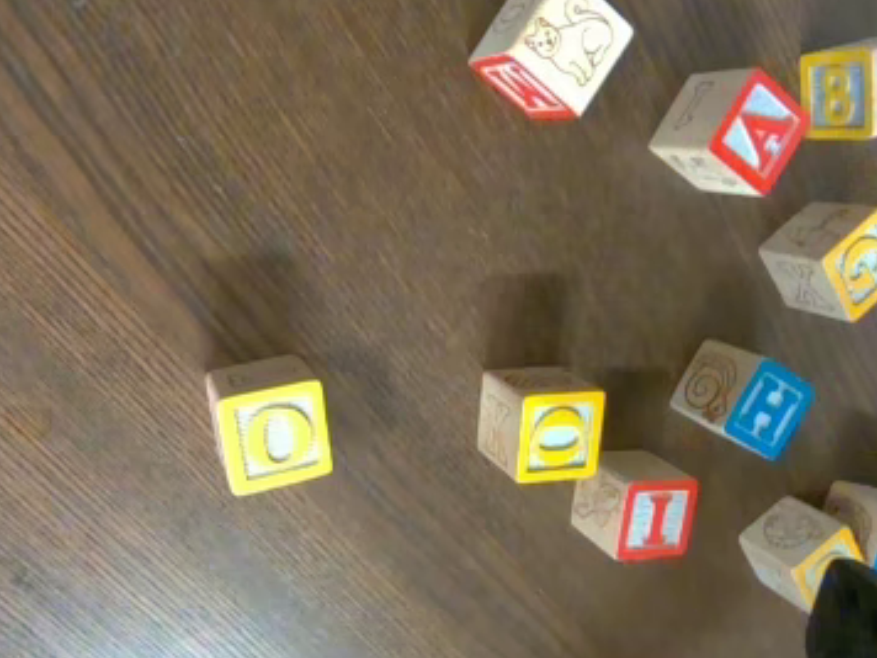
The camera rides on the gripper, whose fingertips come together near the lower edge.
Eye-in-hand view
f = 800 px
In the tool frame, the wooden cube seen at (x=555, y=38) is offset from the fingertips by 5.4 centimetres to the right, 5.0 centimetres up and 17.3 centimetres forward.
